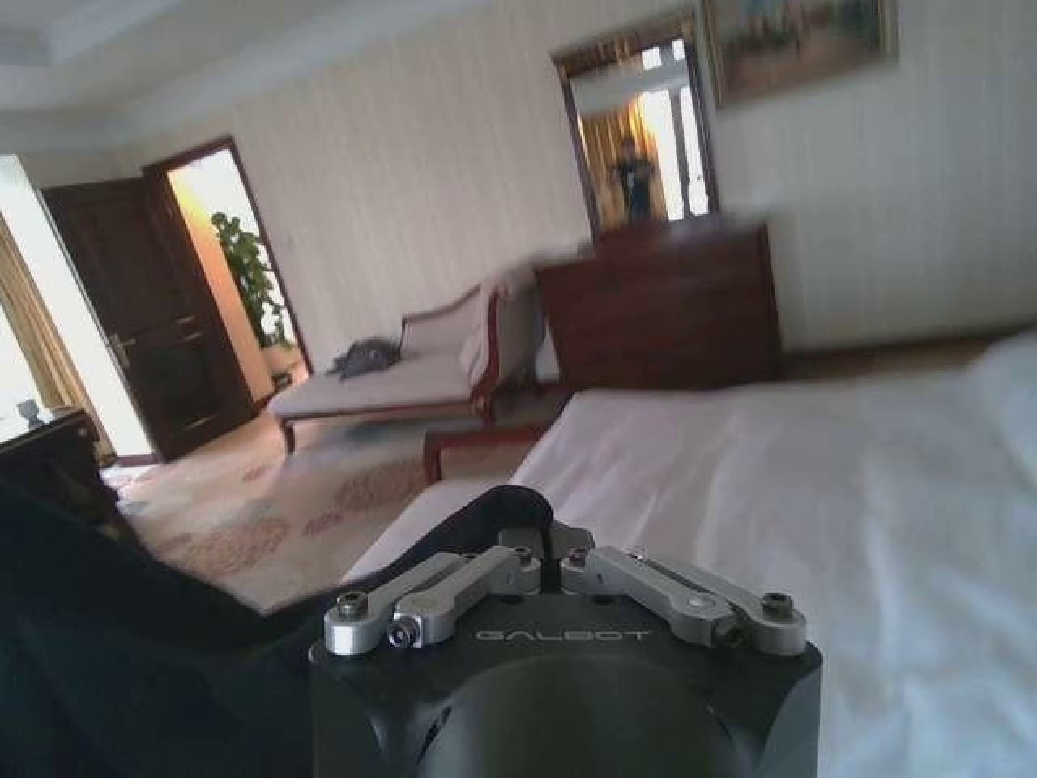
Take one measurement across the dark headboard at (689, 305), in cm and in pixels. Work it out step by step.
Actual size ≈ 111.4 cm
Edge pixels: (547, 322), (773, 295)
Size in pixels = √((773 - 547)² + (322 - 295)²) = 228 px
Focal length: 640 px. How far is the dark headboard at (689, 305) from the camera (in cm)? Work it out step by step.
Depth = focal length · actual size / size in pixels = 640 · 111.4 / 228 = 312.7 cm
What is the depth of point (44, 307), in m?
4.378
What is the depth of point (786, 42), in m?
2.901
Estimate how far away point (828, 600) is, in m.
0.903
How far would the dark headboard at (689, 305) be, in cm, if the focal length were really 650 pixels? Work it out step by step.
Depth = focal length · actual size / size in pixels = 650 · 111.4 / 228 = 317.6 cm
